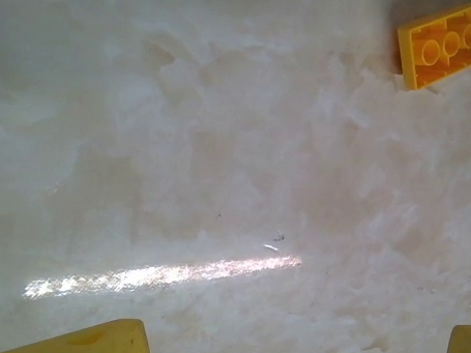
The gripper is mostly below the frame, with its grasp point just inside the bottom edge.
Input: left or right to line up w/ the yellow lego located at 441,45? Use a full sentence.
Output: Measured against the claw, the yellow lego located at 441,45 lies right.
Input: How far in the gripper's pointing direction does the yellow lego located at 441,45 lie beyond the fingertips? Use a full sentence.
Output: The fingertips would draw even with the yellow lego located at 441,45 after a forward move of 16 cm.
